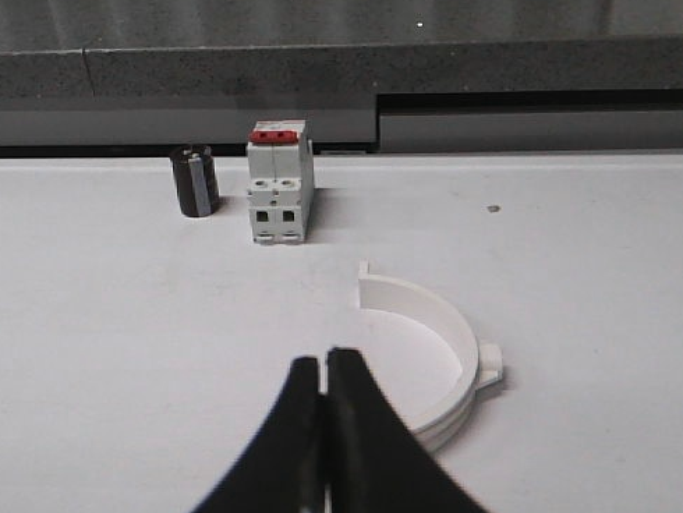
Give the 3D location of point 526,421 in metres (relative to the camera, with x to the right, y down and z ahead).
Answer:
(0.086, 0.077, 0.331)

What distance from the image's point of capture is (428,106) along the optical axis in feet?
1.849

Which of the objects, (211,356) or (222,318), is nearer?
(211,356)

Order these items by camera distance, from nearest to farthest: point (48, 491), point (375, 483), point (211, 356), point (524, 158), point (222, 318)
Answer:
point (375, 483) → point (48, 491) → point (211, 356) → point (222, 318) → point (524, 158)

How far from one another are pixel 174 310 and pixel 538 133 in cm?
32.8

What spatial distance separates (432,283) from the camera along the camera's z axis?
16.64 inches

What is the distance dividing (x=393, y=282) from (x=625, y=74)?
25.2cm

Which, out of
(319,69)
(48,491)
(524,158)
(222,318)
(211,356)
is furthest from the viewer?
(524,158)

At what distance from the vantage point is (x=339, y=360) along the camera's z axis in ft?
0.360

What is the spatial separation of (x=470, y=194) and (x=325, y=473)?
17.00 inches

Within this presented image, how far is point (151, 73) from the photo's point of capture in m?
0.532

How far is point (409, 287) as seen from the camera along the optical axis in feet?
1.272

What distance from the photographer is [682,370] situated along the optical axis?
35.5 centimetres

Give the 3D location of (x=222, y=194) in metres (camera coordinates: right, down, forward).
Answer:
(-0.092, -0.048, 0.525)

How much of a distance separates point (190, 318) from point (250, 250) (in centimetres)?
7.5

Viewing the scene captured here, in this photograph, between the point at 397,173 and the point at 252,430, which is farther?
the point at 397,173

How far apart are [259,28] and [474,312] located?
12.01 inches

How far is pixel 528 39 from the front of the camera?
1.628ft

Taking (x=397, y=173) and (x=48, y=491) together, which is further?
(x=397, y=173)

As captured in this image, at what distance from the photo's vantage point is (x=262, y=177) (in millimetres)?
452

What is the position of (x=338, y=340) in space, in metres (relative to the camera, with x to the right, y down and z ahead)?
(-0.002, 0.046, 0.382)

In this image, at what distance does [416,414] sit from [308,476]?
263mm

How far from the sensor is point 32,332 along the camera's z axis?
39.8 cm
